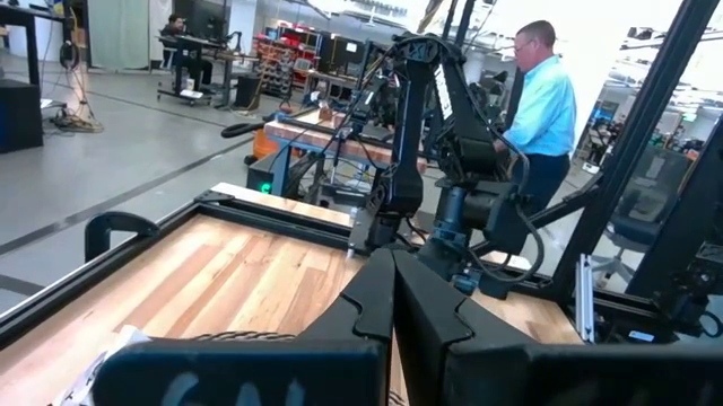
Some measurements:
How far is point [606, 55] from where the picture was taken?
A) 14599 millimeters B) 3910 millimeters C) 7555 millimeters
B
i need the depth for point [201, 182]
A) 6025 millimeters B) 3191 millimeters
B
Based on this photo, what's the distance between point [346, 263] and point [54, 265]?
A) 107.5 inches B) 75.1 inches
B
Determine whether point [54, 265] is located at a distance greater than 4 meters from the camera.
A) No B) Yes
A
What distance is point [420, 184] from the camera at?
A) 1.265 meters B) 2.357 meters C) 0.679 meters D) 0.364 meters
C
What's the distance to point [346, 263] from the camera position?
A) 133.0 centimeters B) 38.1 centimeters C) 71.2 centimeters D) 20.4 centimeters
C
